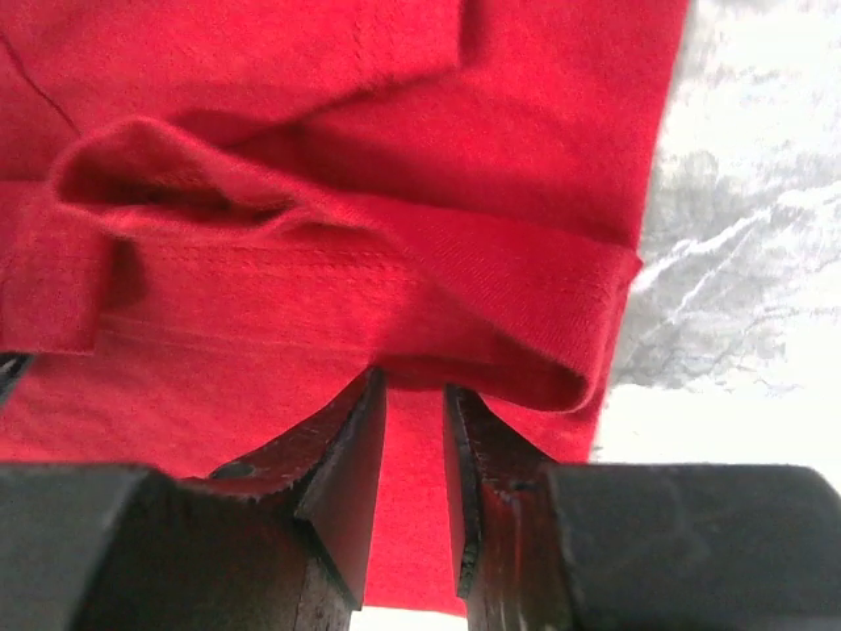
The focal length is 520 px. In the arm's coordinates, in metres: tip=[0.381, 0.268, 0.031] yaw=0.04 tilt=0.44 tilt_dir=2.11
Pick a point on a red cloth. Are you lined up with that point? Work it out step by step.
Red cloth: pixel (264, 197)
Where the gripper would land: (414, 372)
Gap right in the image ≈ -0.034 m
Gap up in the image ≈ 0.052 m
Image right, in the arm's axes = (cos(yaw), sin(yaw)) = (cos(0.04), sin(0.04)) = (0.999, 0.040)
Image up, in the arm's axes = (-sin(yaw), cos(yaw)) = (-0.040, 0.999)
Move = gap right × image right + gap up × image up = -0.034 × (0.999, 0.040) + 0.052 × (-0.040, 0.999) = (-0.036, 0.051) m
New position = tip + move = (0.381, 0.268) + (-0.036, 0.051) = (0.345, 0.319) m
Length of the move = √((-0.036)² + 0.051²) = 0.062 m
Lined up (within 0.02 m)? 0.062 ≥ 0.02, so no
